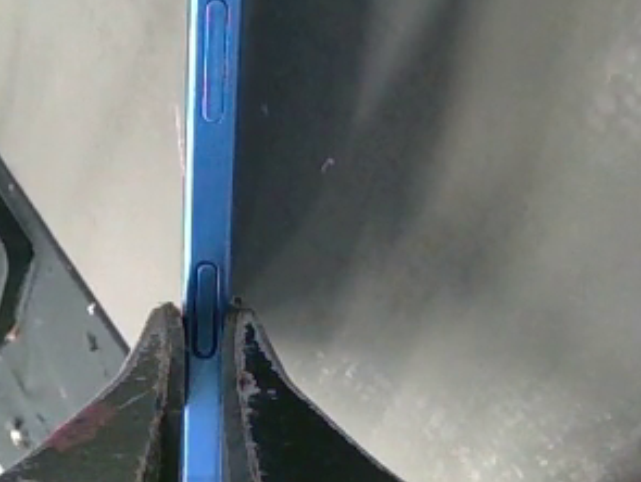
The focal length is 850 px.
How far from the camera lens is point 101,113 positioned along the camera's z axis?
23.5 centimetres

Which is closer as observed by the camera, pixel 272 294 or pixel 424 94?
pixel 424 94

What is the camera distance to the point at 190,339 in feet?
0.41

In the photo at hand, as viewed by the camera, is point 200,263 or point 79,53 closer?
point 200,263

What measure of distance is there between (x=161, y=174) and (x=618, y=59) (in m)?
0.12

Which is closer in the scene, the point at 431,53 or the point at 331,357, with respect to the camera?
the point at 431,53

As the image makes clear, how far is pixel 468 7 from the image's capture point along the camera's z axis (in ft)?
0.48

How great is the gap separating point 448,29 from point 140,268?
12.2cm

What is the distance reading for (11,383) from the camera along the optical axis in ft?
1.00

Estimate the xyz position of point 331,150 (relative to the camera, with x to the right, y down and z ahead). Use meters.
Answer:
(0.002, -0.019, 0.176)

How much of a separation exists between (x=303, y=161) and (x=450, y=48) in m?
0.04

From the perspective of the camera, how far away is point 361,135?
17.0cm

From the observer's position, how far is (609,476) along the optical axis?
150 mm

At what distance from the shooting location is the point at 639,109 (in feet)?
0.43

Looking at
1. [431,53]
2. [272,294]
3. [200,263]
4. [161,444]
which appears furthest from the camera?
[272,294]

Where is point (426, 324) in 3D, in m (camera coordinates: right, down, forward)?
(0.020, 0.016, 0.170)

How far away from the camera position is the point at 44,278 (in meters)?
0.28

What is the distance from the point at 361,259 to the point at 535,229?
0.135ft

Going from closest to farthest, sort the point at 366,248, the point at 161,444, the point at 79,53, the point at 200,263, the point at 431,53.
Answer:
the point at 161,444, the point at 200,263, the point at 431,53, the point at 366,248, the point at 79,53

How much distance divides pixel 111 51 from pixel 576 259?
137 mm

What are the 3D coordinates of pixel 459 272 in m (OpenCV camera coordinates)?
(0.025, 0.006, 0.161)

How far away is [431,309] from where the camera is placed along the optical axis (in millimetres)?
168
